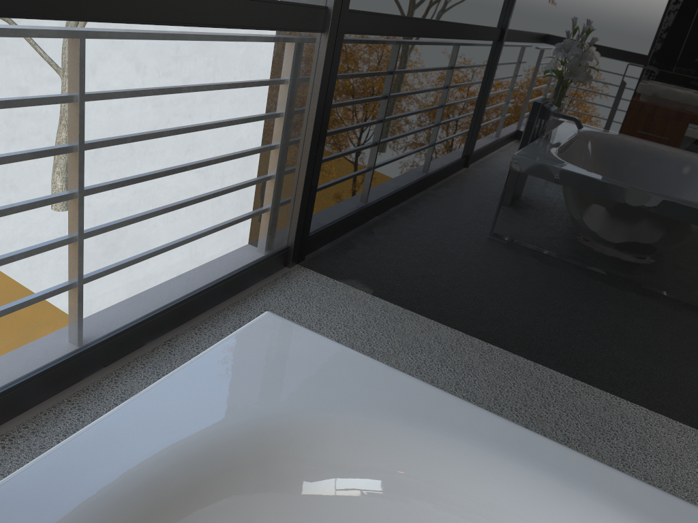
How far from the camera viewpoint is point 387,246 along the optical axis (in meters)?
2.47

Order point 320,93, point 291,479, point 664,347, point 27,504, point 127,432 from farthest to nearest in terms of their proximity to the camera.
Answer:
point 320,93 → point 664,347 → point 291,479 → point 127,432 → point 27,504

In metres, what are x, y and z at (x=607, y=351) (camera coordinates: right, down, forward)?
(0.93, 0.35, 2.18)

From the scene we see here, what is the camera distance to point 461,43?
2110 mm

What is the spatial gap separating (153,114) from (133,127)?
0.14 meters

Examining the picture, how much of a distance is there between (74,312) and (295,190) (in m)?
2.53

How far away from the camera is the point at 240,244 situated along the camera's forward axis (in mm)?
3906

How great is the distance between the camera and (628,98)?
1.92m

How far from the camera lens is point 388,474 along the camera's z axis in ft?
3.32

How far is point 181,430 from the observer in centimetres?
94

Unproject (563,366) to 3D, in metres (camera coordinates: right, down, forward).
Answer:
(0.81, 0.42, 2.28)

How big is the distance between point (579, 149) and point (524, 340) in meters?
0.75

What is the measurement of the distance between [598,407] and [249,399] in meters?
1.54

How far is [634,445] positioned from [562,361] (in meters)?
0.40

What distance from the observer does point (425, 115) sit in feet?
7.36

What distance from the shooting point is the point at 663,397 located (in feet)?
7.02

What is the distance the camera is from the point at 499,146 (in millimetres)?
2150

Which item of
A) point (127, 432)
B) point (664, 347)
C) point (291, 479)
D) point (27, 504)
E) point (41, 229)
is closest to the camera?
point (27, 504)

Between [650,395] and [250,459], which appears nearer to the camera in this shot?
[250,459]

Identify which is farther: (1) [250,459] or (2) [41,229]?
(2) [41,229]

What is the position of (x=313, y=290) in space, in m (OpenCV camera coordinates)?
(-0.15, 0.15, 2.52)

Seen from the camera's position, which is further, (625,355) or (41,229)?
(41,229)

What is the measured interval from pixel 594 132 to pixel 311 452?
151 centimetres
